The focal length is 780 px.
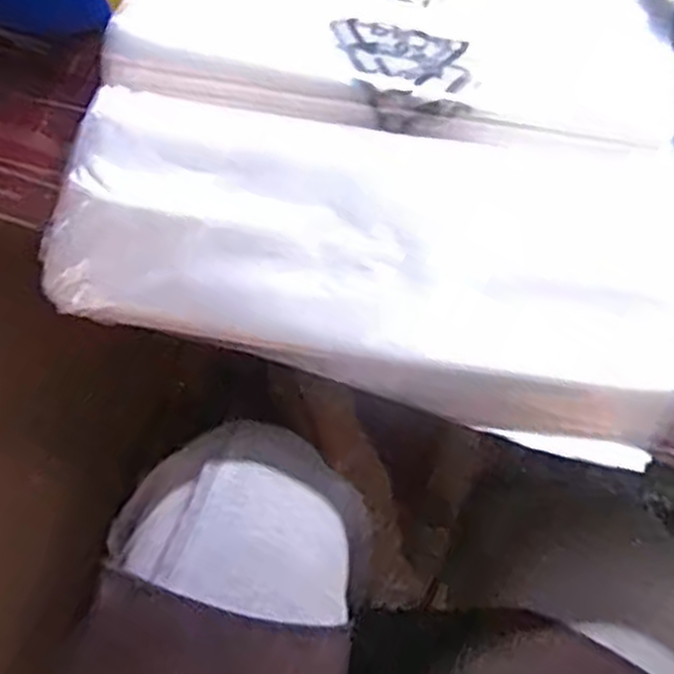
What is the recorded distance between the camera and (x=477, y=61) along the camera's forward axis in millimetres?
395

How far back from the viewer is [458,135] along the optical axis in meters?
0.382

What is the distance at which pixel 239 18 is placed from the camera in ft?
1.267

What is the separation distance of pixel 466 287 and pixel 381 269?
42mm

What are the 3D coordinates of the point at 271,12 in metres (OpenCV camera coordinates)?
(-0.035, -0.173, 0.391)

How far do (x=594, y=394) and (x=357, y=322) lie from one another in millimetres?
114

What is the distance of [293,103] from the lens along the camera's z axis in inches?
15.12

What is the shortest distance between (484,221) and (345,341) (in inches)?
3.50

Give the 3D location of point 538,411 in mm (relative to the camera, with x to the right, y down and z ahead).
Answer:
(95, 31, 391)

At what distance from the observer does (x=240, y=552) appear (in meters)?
0.414

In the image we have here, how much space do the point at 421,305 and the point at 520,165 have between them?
3.33 inches

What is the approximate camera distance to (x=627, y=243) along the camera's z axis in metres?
0.383

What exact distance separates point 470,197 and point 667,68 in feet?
0.465

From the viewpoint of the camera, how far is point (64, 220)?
1.233 ft

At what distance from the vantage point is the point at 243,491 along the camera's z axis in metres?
0.422

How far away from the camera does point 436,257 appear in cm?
38.1

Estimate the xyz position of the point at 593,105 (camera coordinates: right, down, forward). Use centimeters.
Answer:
(13.3, -12.1, 39.6)

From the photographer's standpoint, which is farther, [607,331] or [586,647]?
[586,647]

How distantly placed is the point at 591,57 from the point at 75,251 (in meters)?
0.291

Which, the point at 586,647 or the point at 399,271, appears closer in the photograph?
the point at 399,271
